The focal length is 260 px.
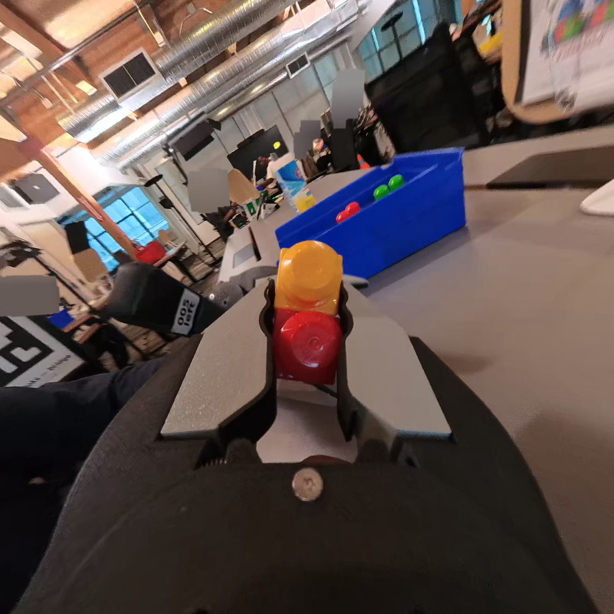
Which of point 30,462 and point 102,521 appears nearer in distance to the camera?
point 102,521

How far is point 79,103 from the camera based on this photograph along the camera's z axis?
3445 mm

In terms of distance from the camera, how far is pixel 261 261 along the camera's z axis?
2.690 feet

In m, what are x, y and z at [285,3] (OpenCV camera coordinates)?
(-0.298, -4.129, 3.500)

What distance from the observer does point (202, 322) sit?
249 mm

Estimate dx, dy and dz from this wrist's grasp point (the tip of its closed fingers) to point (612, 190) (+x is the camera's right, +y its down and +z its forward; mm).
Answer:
(335, -113, 129)

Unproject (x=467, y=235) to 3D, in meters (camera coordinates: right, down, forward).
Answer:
(0.225, -0.101, 0.361)

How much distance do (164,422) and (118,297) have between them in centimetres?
14.9

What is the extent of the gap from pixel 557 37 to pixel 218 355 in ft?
1.21

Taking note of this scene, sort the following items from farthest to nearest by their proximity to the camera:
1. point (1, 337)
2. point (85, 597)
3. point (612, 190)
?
point (1, 337)
point (612, 190)
point (85, 597)

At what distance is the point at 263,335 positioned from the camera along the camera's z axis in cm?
9.3

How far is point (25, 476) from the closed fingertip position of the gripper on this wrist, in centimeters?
44.5

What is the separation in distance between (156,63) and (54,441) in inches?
190.08

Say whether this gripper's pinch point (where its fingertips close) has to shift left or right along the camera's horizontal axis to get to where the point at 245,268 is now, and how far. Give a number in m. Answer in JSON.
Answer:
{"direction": "left", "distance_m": 0.203}

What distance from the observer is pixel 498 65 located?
200.0 cm

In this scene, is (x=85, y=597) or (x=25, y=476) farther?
(x=25, y=476)

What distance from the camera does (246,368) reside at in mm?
80

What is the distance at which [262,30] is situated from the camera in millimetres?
4708

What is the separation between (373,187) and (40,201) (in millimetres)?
6315

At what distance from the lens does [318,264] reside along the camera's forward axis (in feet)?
0.35

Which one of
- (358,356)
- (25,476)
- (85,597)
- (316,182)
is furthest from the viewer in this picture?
(316,182)

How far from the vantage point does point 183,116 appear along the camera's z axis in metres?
4.92

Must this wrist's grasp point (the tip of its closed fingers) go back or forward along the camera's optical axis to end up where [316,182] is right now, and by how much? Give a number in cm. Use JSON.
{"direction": "forward", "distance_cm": 147.9}

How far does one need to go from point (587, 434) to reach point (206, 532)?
21.1 centimetres

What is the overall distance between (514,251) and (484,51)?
3.15m

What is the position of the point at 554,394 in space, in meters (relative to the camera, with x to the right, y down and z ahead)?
(0.165, 0.058, 0.171)

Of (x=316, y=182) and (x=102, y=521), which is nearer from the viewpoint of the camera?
(x=102, y=521)
